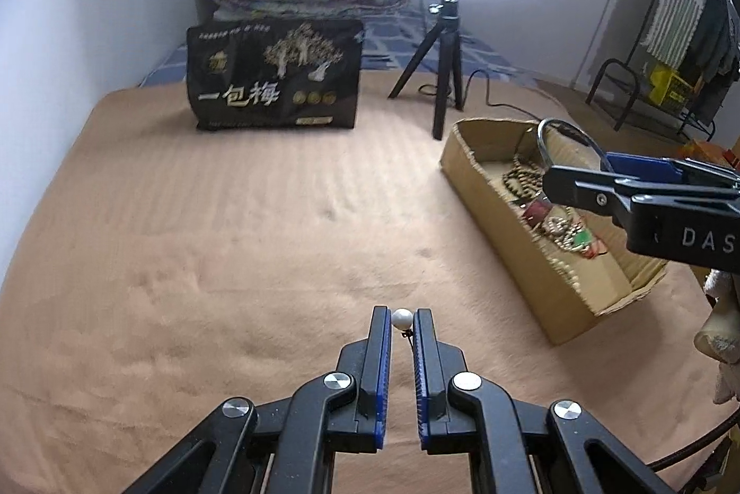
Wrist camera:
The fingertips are 4.5 in off the tabletop.
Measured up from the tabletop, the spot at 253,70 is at 3.1 in.
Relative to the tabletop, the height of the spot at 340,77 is 2.8 in.
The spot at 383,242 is 0.0 in above the tabletop.
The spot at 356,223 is 0.0 in above the tabletop.
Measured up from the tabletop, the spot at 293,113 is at 0.8 in.
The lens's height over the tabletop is 9.2 in.
